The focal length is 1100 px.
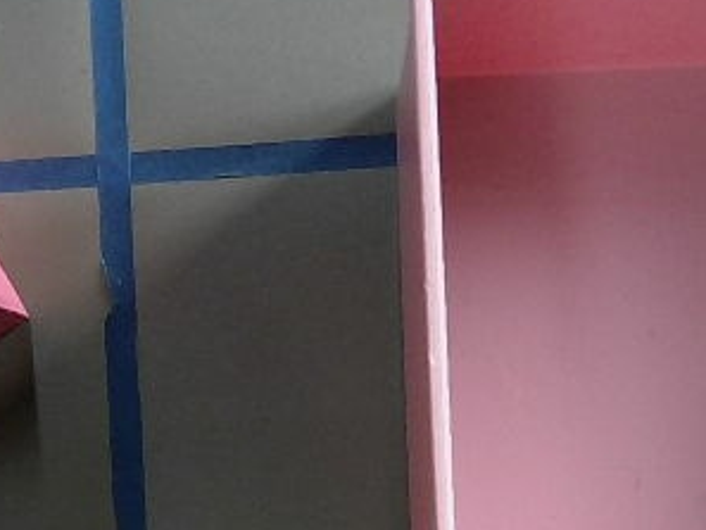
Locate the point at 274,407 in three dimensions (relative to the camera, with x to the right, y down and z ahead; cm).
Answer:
(-2.4, 4.4, 33.5)

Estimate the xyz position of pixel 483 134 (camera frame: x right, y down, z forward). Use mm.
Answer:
(39, -39, 348)

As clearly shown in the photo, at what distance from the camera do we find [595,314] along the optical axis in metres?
0.344

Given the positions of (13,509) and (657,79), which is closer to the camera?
(13,509)

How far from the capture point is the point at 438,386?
237 millimetres

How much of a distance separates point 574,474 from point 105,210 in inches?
6.44

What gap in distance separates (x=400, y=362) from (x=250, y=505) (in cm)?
6.3

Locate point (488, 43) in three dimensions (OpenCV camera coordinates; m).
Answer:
(0.037, -0.062, 0.328)

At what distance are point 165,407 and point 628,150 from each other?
0.525 feet

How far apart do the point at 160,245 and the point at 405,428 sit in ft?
0.308

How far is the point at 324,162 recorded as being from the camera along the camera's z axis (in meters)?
0.346

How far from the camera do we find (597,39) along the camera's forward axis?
1.087 feet

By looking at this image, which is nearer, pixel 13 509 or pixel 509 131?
pixel 13 509

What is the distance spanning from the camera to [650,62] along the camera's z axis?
1.158ft

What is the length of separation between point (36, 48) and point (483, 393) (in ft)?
0.573

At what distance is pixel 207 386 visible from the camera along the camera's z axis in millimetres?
334

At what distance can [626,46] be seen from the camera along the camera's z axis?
0.339 meters

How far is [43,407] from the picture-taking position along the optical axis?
32.9 centimetres

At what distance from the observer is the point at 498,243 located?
1.130 ft

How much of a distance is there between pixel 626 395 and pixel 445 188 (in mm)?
82
